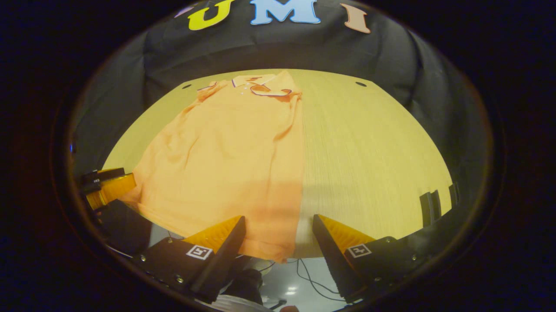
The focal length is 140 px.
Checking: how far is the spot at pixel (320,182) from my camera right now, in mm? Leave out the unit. 181
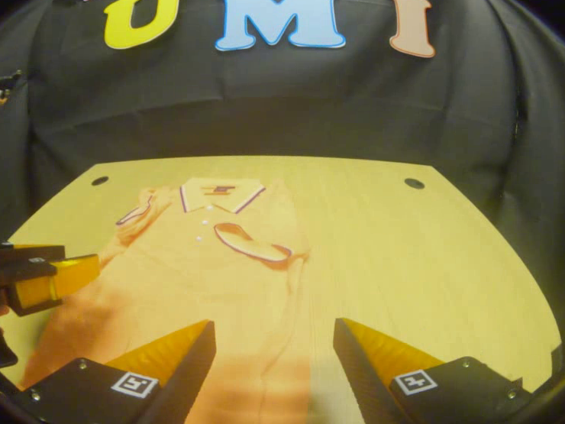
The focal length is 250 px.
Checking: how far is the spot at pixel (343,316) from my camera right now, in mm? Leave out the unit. 253
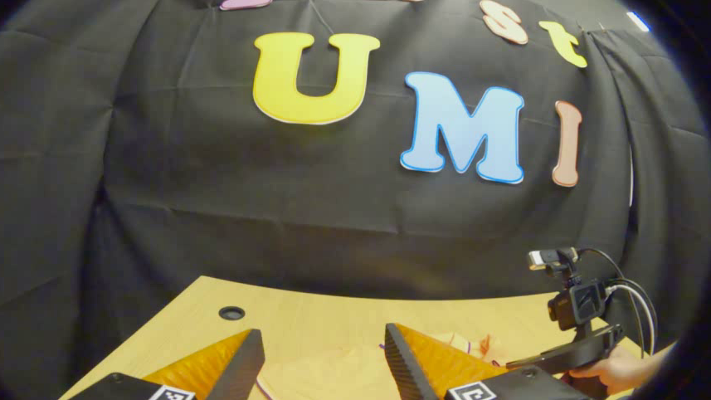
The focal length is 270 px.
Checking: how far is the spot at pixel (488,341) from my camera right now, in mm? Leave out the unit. 461
